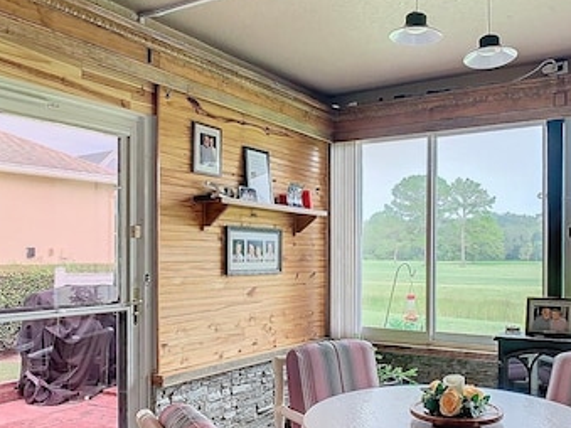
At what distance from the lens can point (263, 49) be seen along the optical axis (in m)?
3.95

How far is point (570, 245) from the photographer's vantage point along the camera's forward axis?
12.7 feet

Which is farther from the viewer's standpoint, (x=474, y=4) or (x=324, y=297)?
(x=324, y=297)

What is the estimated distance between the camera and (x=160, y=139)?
3.52 m

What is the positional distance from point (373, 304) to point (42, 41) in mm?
3039

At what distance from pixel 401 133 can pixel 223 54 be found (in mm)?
1526

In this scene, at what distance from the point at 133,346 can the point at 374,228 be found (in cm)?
229

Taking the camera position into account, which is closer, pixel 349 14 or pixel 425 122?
pixel 349 14

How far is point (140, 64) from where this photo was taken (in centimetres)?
341

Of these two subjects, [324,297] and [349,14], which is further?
[324,297]

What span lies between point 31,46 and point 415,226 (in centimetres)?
294

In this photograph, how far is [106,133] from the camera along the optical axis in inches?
132

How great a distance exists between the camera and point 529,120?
4084 millimetres

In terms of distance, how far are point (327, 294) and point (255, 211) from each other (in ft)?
3.81

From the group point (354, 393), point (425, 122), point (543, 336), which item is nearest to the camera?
point (354, 393)

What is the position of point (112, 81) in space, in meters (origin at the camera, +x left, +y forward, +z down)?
(0.91, 3.29, -0.69)

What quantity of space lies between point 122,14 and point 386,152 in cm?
235

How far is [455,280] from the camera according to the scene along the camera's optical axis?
14.4ft

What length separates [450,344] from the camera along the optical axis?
428cm

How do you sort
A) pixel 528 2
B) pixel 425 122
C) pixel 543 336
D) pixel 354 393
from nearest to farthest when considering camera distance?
pixel 354 393, pixel 528 2, pixel 543 336, pixel 425 122

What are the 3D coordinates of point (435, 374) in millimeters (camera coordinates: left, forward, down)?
(-1151, 4217, 1234)

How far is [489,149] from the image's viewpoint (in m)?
4.33

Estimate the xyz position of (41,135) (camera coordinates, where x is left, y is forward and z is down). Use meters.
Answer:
(1.19, 3.04, -0.37)
